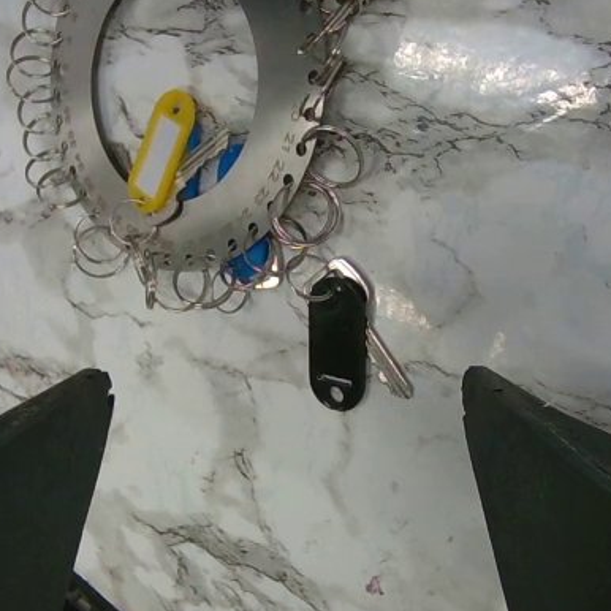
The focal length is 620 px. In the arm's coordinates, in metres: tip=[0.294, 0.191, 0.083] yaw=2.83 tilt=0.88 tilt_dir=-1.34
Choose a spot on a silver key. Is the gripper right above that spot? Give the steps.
Silver key: at (393, 375)
Going straight down, the gripper lands at: (399, 330)
Gap right in the picture ≈ -0.002 m
Gap up in the picture ≈ -0.015 m
Picture right, in the arm's axes = (cos(yaw), sin(yaw)) = (cos(2.83), sin(2.83)) = (-0.952, 0.307)
Picture up, in the arm's axes = (-sin(yaw), cos(yaw)) = (-0.307, -0.952)
Move = gap right × picture right + gap up × picture up = -0.002 × (-0.952, 0.307) + (-0.015) × (-0.307, -0.952) = (0.007, 0.014) m
Goal = tip + move = (0.294, 0.191) + (0.007, 0.014) = (0.301, 0.205) m
Length of the move = √(0.007² + 0.014²) = 0.016 m
Lined up (within 0.02 m)? 0.016 < 0.02, so yes
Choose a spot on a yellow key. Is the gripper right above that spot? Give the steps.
Yellow key: at (162, 152)
Going straight down, the gripper lands at: (399, 330)
Gap right in the picture ≈ -0.091 m
Gap up in the picture ≈ 0.062 m
Picture right, in the arm's axes = (cos(yaw), sin(yaw)) = (cos(2.83), sin(2.83)) = (-0.952, 0.307)
Picture up, in the arm's axes = (-sin(yaw), cos(yaw)) = (-0.307, -0.952)
Move = gap right × picture right + gap up × picture up = -0.091 × (-0.952, 0.307) + 0.062 × (-0.307, -0.952) = (0.068, -0.087) m
Goal = tip + move = (0.294, 0.191) + (0.068, -0.087) = (0.362, 0.104) m
Length of the move = √(0.068² + (-0.087)²) = 0.110 m
Lined up (within 0.02 m)? 0.110 ≥ 0.02, so no
